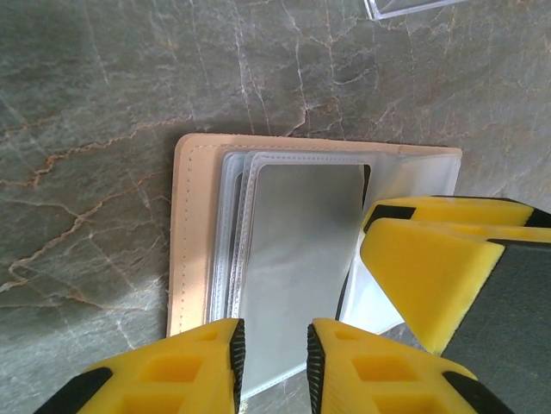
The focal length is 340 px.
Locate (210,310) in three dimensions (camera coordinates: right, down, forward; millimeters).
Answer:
(-21, 35, 115)

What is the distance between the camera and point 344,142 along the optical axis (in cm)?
13.0

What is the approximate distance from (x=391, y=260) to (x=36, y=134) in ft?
0.339

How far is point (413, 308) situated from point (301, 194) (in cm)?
5.2

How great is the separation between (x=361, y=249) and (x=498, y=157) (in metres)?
0.162

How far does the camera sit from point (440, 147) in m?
0.173

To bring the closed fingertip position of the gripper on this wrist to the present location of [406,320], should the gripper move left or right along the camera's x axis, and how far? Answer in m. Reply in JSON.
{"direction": "right", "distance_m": 0.039}

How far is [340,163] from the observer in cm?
13.1

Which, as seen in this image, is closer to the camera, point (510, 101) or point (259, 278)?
point (259, 278)

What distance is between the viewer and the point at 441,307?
91 millimetres

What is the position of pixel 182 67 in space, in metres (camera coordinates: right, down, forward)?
(-0.023, -0.037, 0.088)

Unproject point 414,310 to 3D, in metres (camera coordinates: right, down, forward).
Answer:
(0.042, 0.030, 0.099)

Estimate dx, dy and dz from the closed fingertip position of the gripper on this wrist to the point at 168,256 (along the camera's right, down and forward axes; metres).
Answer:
(-0.033, -0.020, 0.011)

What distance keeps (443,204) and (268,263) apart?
7.2 cm

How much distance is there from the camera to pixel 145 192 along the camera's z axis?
0.094 metres

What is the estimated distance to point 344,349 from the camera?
71mm

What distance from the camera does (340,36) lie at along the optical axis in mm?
115

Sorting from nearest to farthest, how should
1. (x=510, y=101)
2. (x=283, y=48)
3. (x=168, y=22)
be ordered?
(x=168, y=22)
(x=283, y=48)
(x=510, y=101)

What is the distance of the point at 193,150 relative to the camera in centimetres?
9.5

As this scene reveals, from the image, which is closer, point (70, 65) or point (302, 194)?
point (70, 65)

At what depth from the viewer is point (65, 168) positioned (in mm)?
80

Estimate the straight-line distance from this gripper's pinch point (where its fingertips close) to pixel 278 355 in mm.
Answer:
62

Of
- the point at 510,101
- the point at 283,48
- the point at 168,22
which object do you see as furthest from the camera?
the point at 510,101

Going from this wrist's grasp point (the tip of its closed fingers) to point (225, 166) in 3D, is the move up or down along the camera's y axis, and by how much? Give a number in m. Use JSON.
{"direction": "up", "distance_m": 0.047}

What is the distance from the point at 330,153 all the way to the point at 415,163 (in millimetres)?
59

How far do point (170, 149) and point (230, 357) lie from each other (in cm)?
5.6

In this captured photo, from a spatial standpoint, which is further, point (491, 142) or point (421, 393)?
point (491, 142)
